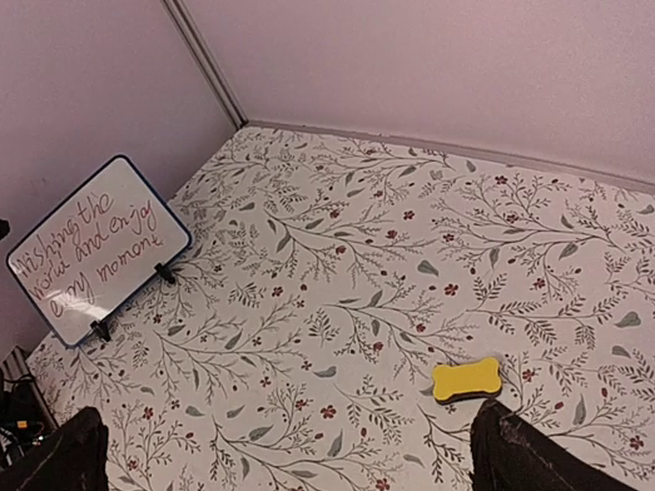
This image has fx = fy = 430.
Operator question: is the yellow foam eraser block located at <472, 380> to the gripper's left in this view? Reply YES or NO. NO.
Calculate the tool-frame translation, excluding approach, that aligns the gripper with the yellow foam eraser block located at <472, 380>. 18.6 cm to the right, 21.8 cm down.
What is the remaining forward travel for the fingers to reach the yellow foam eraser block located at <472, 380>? 20.4 cm.
